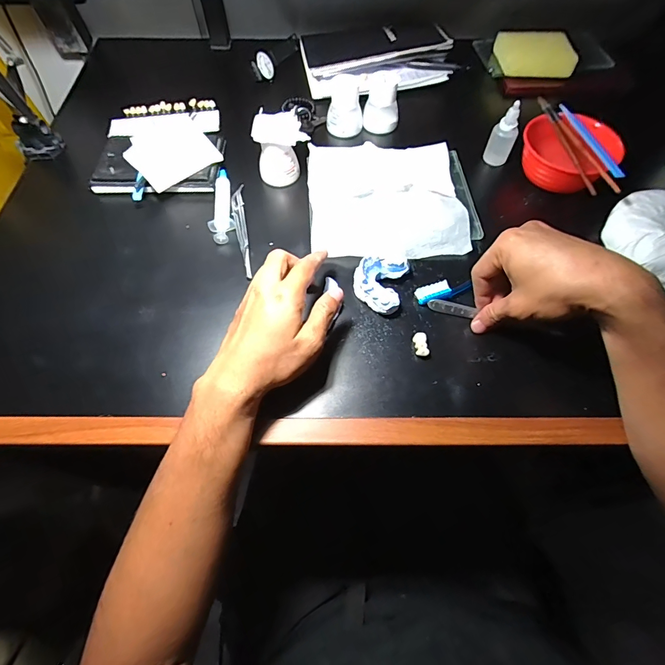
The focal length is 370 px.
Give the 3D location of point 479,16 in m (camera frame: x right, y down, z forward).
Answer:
(0.241, -0.516, 0.612)

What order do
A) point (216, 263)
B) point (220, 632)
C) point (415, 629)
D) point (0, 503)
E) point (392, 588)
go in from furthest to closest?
point (0, 503)
point (220, 632)
point (392, 588)
point (216, 263)
point (415, 629)

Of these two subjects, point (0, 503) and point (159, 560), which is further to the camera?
point (0, 503)

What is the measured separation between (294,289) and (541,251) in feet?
0.669

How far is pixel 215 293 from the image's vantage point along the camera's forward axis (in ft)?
1.311

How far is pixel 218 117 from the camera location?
0.532 metres

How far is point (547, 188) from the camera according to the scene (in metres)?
0.455

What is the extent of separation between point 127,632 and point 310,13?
0.821 m

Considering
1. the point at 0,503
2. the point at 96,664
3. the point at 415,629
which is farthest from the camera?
the point at 0,503

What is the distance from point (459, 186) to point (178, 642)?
1.725 feet

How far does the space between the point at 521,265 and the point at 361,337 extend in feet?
0.515

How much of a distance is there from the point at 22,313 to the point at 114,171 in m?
0.198

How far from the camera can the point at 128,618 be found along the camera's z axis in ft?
0.858

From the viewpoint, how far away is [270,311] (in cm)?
31.6

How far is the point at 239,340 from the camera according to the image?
0.313 meters

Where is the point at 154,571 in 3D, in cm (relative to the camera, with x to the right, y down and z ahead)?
(-12.7, 17.1, 26.8)

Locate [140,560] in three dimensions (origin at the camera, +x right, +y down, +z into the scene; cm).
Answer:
(-13.8, 16.4, 27.0)

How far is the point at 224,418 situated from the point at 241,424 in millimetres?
16

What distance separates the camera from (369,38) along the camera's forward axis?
595 mm

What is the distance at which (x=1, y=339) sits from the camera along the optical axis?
38.7 centimetres

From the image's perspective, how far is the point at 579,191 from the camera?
0.424 m

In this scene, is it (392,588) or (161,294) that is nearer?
(161,294)

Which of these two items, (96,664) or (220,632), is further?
(220,632)
